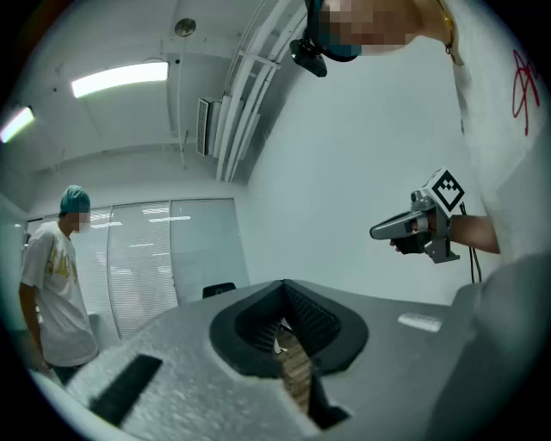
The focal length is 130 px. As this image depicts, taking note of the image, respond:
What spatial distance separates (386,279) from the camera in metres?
0.629

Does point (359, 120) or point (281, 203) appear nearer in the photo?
point (359, 120)

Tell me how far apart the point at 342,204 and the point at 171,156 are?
3342mm

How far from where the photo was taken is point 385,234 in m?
0.174

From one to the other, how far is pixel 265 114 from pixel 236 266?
8.940ft

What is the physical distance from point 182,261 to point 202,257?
323mm

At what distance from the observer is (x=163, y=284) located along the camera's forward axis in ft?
4.793

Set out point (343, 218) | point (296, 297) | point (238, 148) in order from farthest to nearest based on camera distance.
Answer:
point (238, 148)
point (343, 218)
point (296, 297)

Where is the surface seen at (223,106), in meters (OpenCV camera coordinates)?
(-0.705, -1.503, 1.319)

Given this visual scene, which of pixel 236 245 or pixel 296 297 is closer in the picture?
pixel 296 297

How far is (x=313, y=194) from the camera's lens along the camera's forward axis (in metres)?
1.162

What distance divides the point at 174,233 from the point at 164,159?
1698 mm

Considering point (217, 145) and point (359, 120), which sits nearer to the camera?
point (359, 120)

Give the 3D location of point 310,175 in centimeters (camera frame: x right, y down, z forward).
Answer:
(32.0, -42.8, 118.4)

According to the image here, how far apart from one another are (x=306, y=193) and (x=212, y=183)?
208.9cm

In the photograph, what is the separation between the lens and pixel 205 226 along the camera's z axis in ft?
6.953

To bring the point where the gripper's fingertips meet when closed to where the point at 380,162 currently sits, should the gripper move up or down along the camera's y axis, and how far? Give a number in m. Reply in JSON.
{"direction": "up", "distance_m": 0.415}

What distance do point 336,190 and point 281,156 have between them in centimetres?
95.1

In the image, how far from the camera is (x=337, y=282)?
3.080 ft

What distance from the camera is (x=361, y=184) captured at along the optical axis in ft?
2.558

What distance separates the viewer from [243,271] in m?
2.133

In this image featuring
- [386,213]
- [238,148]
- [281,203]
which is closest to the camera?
[386,213]

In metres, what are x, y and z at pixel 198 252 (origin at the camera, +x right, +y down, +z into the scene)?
(-1.282, 0.538, 1.906)

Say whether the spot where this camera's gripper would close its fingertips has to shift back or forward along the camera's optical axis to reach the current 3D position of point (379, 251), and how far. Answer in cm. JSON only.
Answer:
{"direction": "forward", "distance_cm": 57.5}

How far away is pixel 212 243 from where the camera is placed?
207.2cm

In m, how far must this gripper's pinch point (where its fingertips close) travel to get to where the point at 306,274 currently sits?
1.284

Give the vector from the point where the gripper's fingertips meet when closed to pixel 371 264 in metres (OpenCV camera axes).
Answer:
(0.617, 0.244, 0.613)
